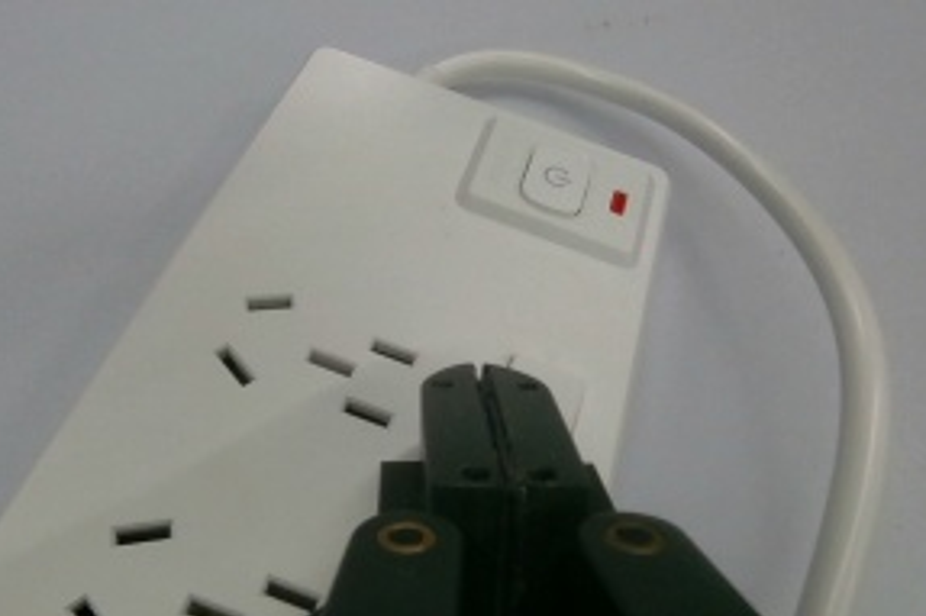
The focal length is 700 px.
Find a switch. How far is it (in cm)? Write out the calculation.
Pixel: (556, 178)
Endpoints: (526, 169), (584, 188)
Size in the image = √((584 - 526)² + (188 - 169)²) = 61 px
Physical size ≈ 1.3 cm
Depth = focal length × physical size / size in the image = 700 × 1.3 / 61 = 14.9 cm
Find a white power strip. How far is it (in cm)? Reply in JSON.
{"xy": [424, 237], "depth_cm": 13.4}
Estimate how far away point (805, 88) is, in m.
0.217
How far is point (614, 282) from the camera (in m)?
0.137
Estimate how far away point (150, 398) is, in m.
0.111
